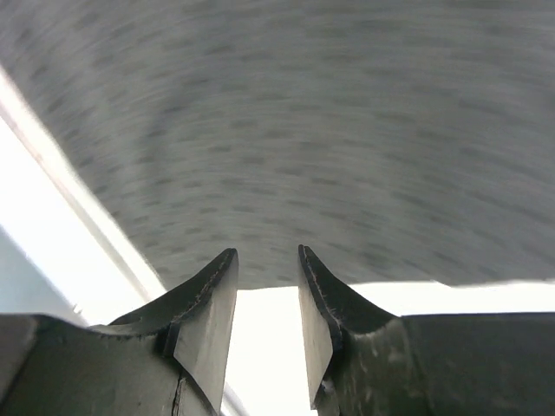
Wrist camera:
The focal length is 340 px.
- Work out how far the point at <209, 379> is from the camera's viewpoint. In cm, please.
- Approximately 8.9 cm.
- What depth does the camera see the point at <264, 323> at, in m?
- I'd say 0.273 m.
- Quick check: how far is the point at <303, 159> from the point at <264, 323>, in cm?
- Around 14.1 cm.
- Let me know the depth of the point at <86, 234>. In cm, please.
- I'd say 29.7 cm.
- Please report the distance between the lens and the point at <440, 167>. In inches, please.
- Approximately 7.0 in.
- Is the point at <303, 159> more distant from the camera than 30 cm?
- no
